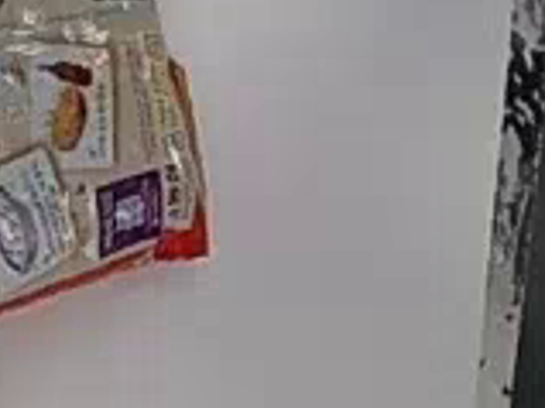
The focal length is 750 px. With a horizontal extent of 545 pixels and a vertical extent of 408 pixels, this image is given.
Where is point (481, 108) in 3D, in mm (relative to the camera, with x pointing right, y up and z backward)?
(123, 58, -486)

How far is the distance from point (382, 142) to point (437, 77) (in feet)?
0.211

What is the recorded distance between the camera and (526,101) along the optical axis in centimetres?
203.9

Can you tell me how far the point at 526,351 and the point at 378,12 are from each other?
175.9cm

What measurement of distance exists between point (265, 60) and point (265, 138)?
3.8 cm

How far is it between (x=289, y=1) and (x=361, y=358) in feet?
0.610

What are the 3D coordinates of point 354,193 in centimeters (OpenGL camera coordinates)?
(4.0, 0.5, -40.2)

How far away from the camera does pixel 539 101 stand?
2.083 meters

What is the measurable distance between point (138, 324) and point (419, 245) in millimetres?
192

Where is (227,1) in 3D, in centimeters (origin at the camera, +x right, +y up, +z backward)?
(-2.2, 9.3, -34.7)

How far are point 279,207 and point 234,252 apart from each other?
3.5 centimetres

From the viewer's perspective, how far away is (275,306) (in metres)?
0.361

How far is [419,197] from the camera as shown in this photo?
0.440 meters

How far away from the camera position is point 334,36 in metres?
0.397

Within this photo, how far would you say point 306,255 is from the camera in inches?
14.81

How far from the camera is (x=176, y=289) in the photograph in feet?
1.048

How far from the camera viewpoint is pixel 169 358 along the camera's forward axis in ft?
1.036

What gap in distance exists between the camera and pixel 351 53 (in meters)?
0.405
